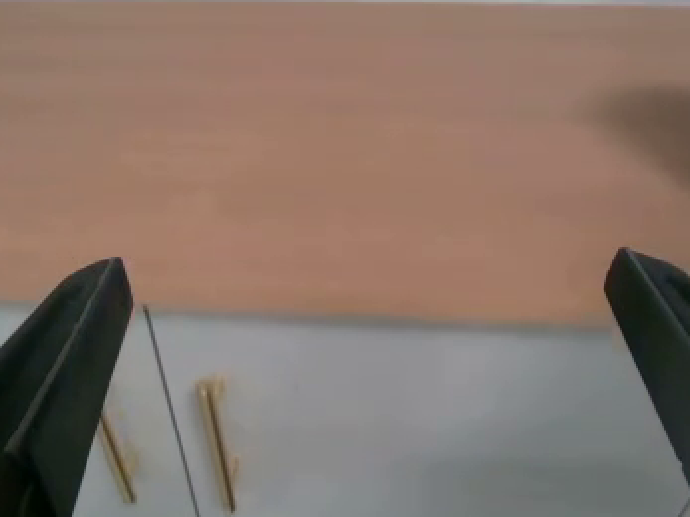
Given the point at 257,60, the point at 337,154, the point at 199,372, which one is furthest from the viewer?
the point at 257,60

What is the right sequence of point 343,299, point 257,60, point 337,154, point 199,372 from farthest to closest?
point 257,60, point 337,154, point 199,372, point 343,299

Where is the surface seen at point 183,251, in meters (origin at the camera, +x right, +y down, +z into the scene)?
(-0.101, -0.004, 0.401)

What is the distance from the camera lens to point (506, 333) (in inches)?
15.63

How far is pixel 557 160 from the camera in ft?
1.681

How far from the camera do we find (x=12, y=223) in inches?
16.62

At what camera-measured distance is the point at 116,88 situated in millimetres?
616

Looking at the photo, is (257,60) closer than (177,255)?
No

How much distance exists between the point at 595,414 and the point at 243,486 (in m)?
0.285

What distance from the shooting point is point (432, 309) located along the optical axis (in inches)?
14.70

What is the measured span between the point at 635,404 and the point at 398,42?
1.553 ft

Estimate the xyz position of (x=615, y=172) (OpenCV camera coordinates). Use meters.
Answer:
(0.204, -0.065, 0.499)

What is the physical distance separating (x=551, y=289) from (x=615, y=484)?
22.6cm

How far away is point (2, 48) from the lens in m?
0.705

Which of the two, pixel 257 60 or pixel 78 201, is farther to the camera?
pixel 257 60

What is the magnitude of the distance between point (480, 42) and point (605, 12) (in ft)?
0.717

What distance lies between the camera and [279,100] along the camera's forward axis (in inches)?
23.46

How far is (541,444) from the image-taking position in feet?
1.554

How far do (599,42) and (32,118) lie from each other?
0.611 m

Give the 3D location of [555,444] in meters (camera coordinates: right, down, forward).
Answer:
(0.155, 0.138, 0.473)

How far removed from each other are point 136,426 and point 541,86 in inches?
19.11

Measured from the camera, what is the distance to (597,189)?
47.6 centimetres

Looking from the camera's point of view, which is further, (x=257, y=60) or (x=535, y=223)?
(x=257, y=60)
